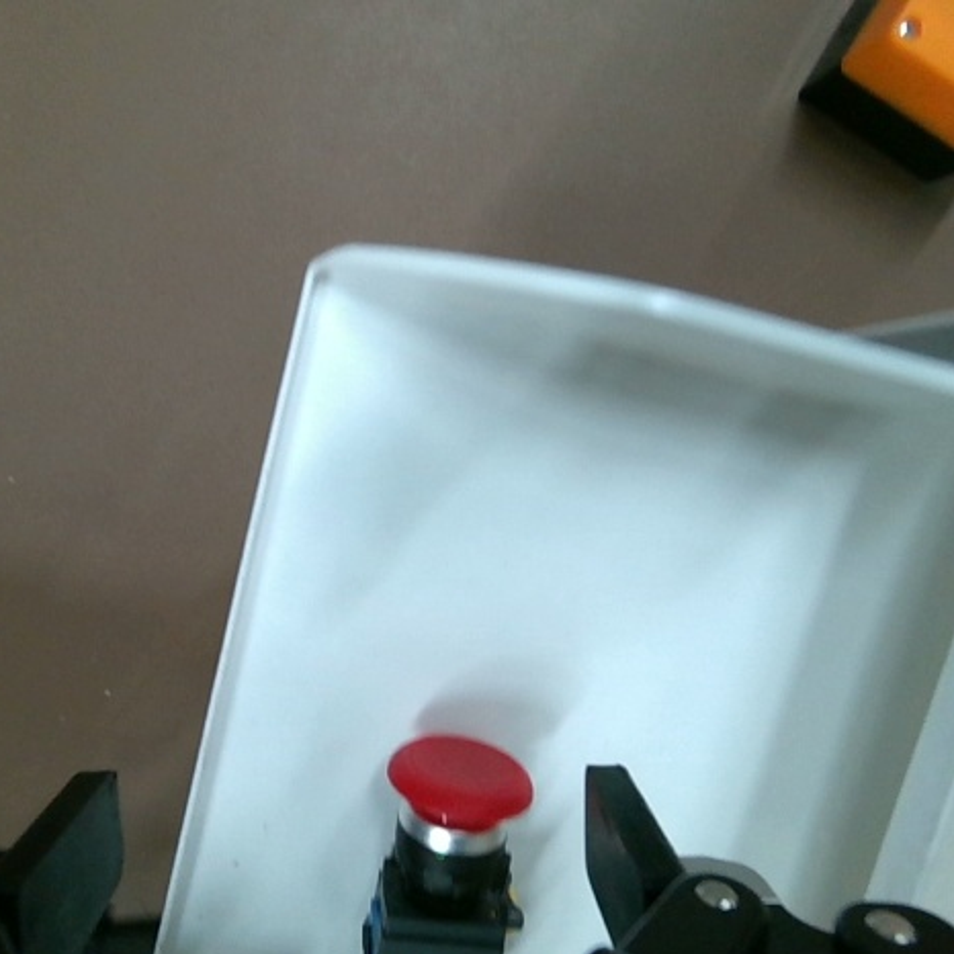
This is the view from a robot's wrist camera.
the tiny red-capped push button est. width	3.8 cm
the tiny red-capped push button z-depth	19.8 cm
